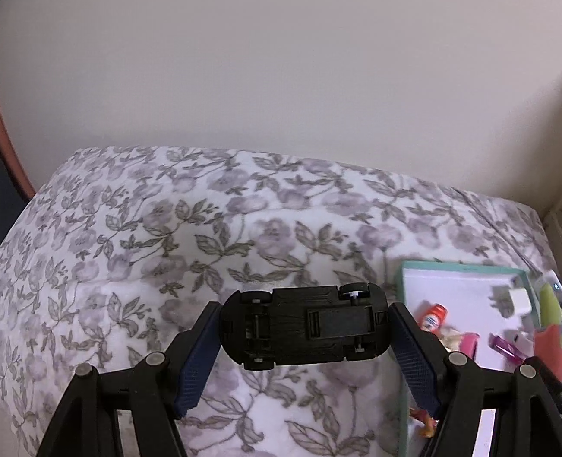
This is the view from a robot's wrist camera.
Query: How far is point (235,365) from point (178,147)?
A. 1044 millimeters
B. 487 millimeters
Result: B
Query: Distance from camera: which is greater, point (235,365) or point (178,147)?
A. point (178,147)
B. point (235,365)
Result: A
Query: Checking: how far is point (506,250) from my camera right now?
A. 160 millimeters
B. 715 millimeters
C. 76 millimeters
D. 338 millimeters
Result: D
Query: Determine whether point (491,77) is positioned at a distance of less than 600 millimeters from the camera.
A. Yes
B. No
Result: A
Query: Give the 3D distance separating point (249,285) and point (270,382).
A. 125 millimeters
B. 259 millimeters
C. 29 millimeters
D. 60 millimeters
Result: A
